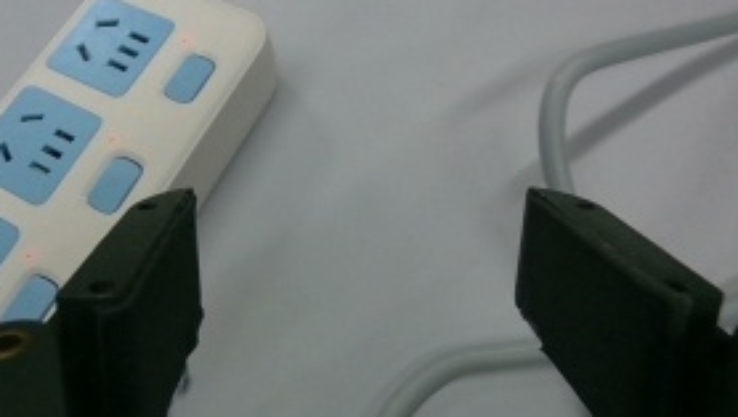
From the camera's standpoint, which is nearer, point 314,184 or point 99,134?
point 99,134

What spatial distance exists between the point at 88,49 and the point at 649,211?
0.194 m

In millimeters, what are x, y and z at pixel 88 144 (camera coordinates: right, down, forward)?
(-88, -20, 171)

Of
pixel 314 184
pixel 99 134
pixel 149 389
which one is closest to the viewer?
pixel 149 389

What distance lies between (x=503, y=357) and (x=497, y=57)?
0.360 feet

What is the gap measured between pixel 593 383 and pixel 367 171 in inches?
4.90

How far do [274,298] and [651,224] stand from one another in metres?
0.123

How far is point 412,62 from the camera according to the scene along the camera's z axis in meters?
0.218

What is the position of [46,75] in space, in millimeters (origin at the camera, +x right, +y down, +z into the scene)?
(-108, -45, 181)

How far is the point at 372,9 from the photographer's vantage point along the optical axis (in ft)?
0.746

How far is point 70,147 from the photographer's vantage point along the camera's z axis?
0.559 feet

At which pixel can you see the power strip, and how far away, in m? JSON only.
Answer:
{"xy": [38, 171], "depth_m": 0.168}

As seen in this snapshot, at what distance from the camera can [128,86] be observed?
17.9 centimetres

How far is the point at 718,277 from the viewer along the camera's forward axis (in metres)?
0.188

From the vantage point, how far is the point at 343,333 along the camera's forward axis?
0.591 feet

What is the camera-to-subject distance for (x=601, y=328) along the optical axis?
0.084 meters

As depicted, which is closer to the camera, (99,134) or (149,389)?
(149,389)

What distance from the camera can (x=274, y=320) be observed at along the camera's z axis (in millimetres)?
181
